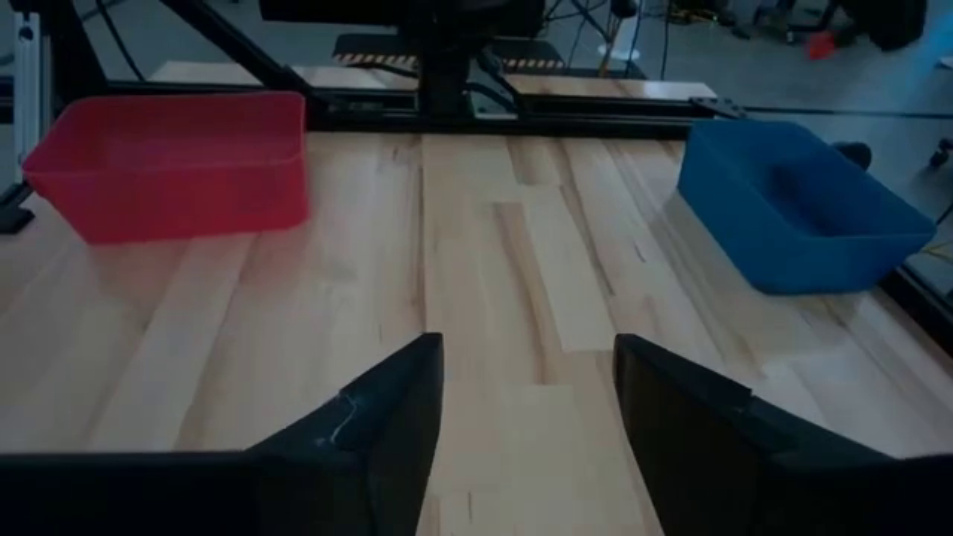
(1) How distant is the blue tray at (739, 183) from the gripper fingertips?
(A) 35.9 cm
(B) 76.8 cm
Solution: A
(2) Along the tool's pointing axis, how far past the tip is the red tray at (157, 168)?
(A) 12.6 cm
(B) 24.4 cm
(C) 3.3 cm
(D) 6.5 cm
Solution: B
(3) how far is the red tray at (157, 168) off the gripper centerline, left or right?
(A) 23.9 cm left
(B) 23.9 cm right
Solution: A
